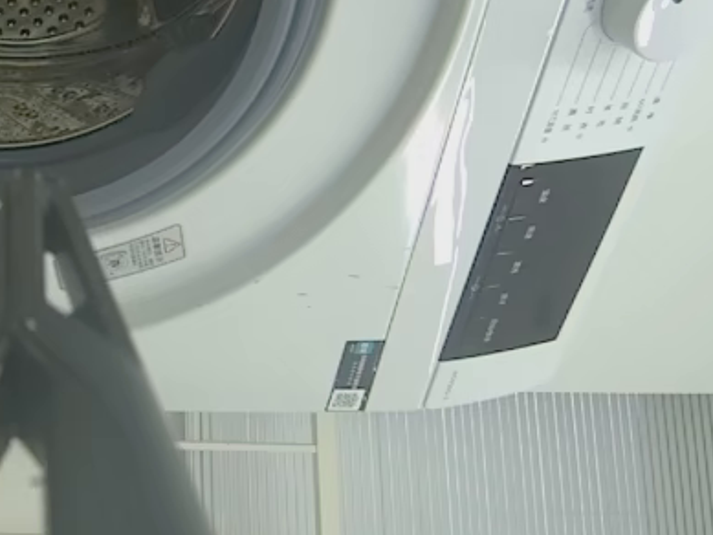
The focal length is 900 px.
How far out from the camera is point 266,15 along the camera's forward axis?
0.475m

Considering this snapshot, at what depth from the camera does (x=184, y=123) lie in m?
0.509

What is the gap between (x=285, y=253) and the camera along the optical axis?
56.1cm

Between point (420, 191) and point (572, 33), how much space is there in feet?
0.375

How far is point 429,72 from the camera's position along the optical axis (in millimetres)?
506

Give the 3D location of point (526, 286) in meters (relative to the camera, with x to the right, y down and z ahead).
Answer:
(0.100, 0.010, 0.645)

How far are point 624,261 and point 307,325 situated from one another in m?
0.216

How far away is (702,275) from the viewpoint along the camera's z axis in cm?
71.8

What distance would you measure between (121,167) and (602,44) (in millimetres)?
266

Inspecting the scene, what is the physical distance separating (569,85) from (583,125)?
0.034 metres

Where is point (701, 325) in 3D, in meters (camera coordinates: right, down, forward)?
(0.229, 0.037, 0.755)

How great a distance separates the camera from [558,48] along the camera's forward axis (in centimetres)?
52.5

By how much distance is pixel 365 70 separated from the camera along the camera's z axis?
50.7 cm

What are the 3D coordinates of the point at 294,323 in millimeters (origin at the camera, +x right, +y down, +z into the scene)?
(-40, 36, 598)

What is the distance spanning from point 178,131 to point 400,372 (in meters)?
0.236

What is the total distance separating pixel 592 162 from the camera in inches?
23.47

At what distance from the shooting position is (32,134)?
0.531m
